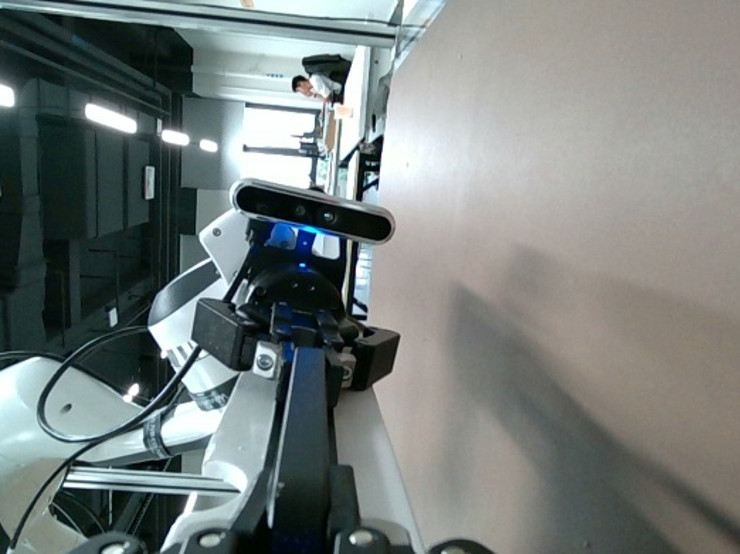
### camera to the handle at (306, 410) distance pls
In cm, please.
17.7

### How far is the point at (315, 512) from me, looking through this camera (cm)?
12.9

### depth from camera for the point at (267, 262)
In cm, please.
35.6

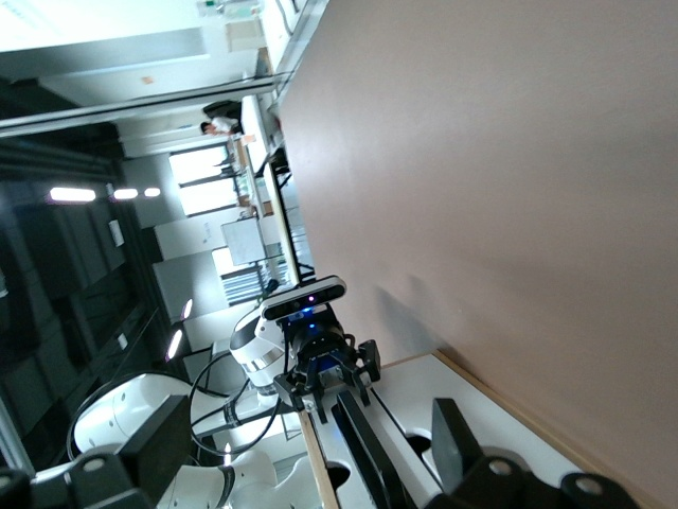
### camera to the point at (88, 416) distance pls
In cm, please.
67.3

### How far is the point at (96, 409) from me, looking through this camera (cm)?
67.0

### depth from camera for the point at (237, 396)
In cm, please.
66.9

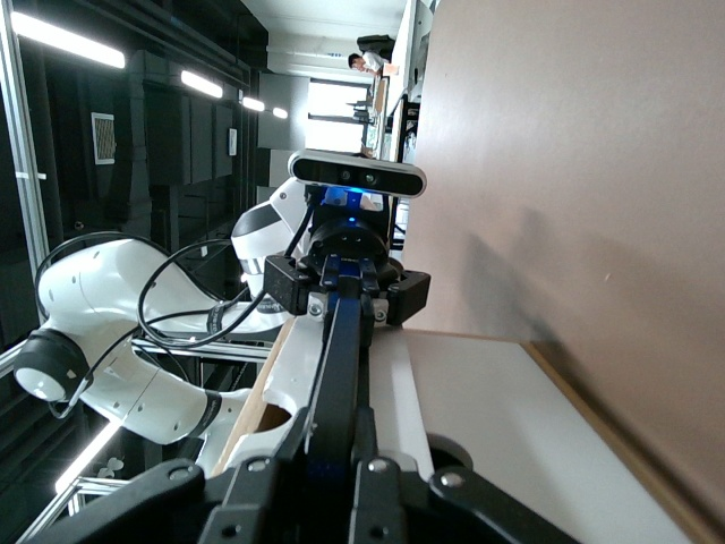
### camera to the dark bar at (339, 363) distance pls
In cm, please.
18.1

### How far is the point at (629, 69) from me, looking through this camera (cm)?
26.4

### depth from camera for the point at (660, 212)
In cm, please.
22.4

